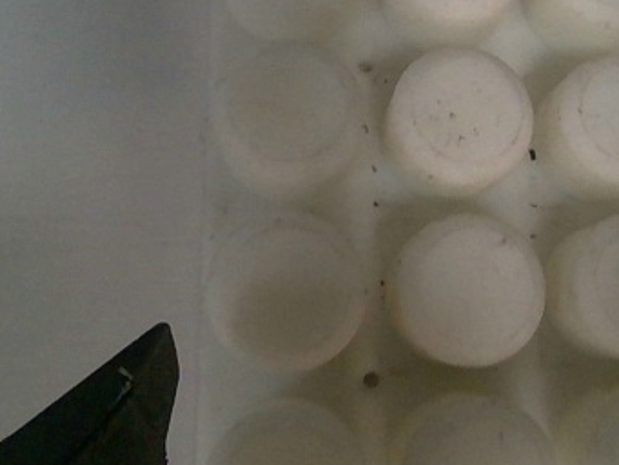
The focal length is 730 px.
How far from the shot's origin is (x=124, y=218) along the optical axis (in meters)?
0.152

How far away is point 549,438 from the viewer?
5.31 inches

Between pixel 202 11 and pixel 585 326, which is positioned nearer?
pixel 585 326

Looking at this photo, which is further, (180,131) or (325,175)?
(180,131)

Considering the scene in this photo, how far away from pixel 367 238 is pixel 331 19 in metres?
0.045

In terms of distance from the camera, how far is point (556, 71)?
150 mm

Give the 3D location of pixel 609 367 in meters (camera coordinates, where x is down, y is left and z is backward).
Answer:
(0.026, -0.057, -0.134)

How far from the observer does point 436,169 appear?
13.3cm

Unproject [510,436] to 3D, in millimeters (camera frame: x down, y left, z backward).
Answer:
(35, -34, -122)

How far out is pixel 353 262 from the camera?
5.07 inches

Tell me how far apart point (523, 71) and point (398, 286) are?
0.057 meters

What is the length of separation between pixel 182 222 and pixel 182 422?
39 millimetres

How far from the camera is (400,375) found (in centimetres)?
13.8

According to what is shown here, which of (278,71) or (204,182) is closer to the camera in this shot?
(278,71)

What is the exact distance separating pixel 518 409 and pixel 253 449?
1.80 inches

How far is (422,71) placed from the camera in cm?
13.4

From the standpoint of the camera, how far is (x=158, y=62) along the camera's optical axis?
0.518 ft

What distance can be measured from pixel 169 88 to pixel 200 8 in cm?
2.0

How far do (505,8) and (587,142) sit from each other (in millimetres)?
34

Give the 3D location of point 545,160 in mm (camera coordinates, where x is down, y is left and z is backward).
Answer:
(-15, -48, -142)

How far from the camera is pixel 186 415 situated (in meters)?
0.147
